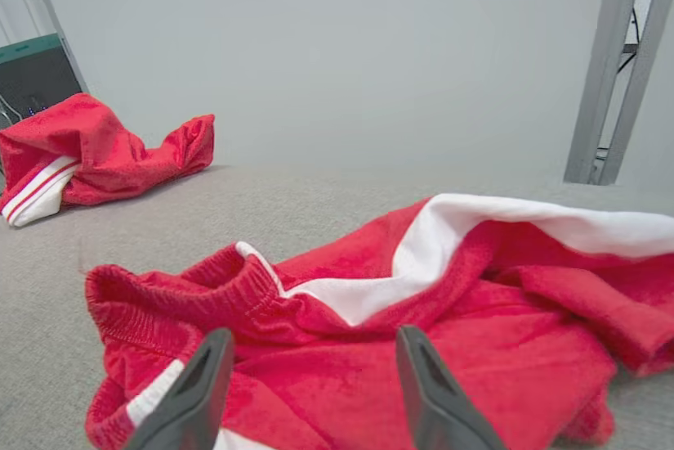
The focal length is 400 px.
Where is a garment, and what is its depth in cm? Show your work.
Position in the image: (78, 161)
Edges: (86, 94), (114, 200)
Apparent size = sqrt((114 - 86)^2 + (200 - 94)^2) = 110 px
Actual size ≈ 10.9 cm
Depth = focal length * actual size / apparent size = 400 * 10.9 / 110 = 39.6 cm
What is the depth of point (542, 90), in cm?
50.5
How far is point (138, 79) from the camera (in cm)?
80.5
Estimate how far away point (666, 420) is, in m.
0.140
